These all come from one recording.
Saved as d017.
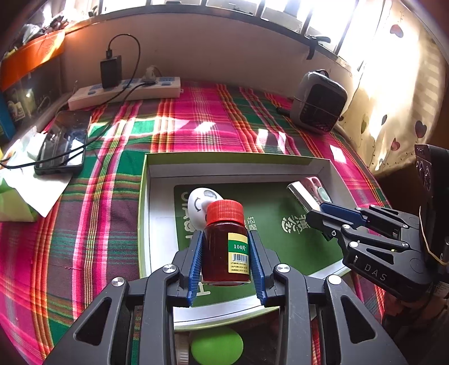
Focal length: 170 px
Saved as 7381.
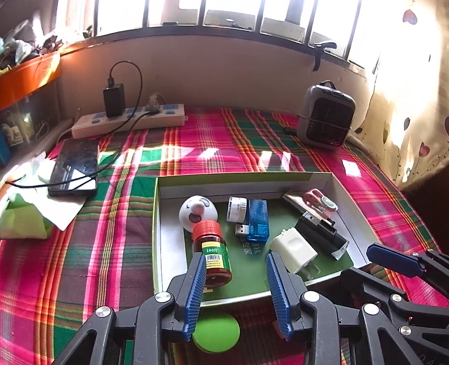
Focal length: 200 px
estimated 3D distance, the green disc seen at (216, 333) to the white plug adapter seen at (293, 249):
4.3 inches
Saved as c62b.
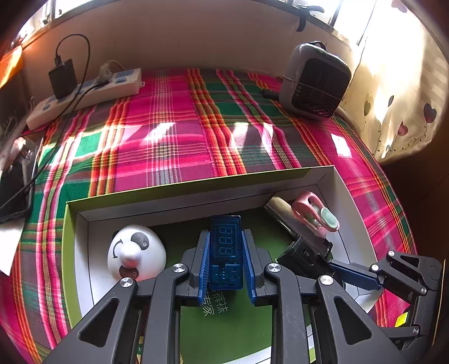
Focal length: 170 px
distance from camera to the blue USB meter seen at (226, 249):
4.5 inches
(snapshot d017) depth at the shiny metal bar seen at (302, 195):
7.2 inches
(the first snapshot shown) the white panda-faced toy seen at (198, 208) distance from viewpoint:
5.5 inches
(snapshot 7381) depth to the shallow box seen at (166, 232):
8.1 inches
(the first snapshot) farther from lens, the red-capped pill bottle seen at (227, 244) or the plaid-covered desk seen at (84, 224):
The plaid-covered desk
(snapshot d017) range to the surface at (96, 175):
6.3 inches
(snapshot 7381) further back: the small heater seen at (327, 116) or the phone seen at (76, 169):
The small heater
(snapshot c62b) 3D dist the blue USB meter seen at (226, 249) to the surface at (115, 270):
3.0 inches
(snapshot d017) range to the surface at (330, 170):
8.5 inches
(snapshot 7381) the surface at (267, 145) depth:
15.2 inches
